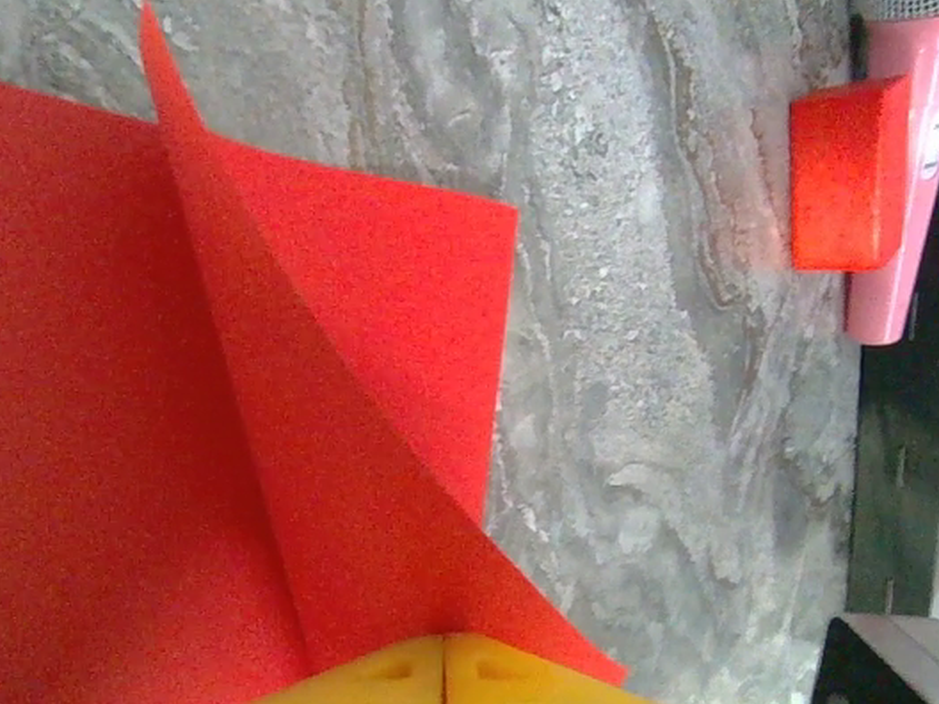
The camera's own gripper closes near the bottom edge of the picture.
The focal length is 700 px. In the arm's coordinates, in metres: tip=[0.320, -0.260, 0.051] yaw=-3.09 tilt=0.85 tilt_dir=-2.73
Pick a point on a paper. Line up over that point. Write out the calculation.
Paper: pixel (66, 445)
Where the gripper would land: (313, 607)
Offset right in the image ≈ -0.033 m
Offset up in the image ≈ 0.032 m
Image right, in the arm's axes = (cos(yaw), sin(yaw)) = (cos(-3.09), sin(-3.09)) = (-0.999, -0.052)
Image up, in the arm's axes = (-sin(yaw), cos(yaw)) = (0.052, -0.999)
Move = offset right × image right + offset up × image up = -0.033 × (-0.999, -0.052) + 0.032 × (0.052, -0.999) = (0.035, -0.030) m
Goal = tip + move = (0.320, -0.260) + (0.035, -0.030) = (0.355, -0.290) m
Distance to move = √(0.035² + (-0.030)²) = 0.046 m
Already lined up (within 0.02 m)? 0.046 ≥ 0.02, so no
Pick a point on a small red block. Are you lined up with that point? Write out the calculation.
Small red block: pixel (845, 175)
Where the gripper would land: (313, 607)
Offset right in the image ≈ 0.213 m
Offset up in the image ≈ 0.088 m
Image right, in the arm's axes = (cos(yaw), sin(yaw)) = (cos(-3.09), sin(-3.09)) = (-0.999, -0.052)
Image up, in the arm's axes = (-sin(yaw), cos(yaw)) = (0.052, -0.999)
Move = offset right × image right + offset up × image up = 0.213 × (-0.999, -0.052) + 0.088 × (0.052, -0.999) = (-0.208, -0.099) m
Goal = tip + move = (0.320, -0.260) + (-0.208, -0.099) = (0.112, -0.359) m
Distance to move = √((-0.208)² + (-0.099)²) = 0.230 m
Lined up (within 0.02 m)? 0.230 ≥ 0.02, so no
